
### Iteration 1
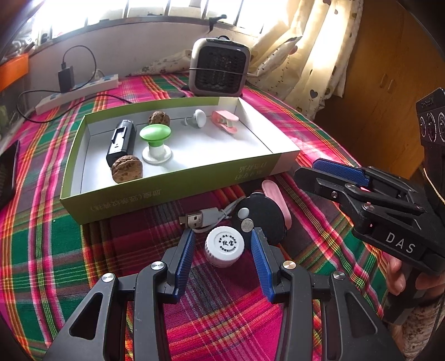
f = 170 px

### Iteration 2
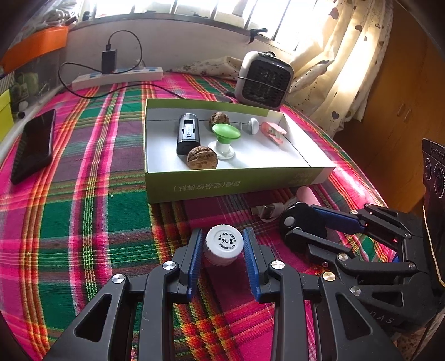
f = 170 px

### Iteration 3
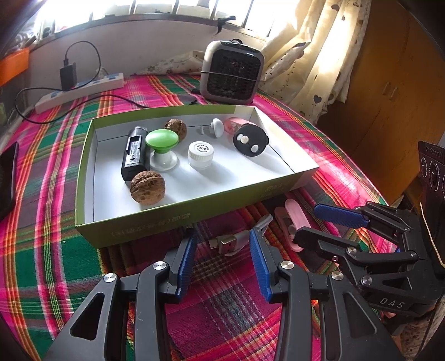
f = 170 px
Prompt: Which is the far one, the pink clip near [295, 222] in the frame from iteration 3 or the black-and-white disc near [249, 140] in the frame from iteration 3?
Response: The black-and-white disc

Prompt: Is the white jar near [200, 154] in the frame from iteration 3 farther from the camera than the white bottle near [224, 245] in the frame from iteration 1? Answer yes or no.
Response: Yes

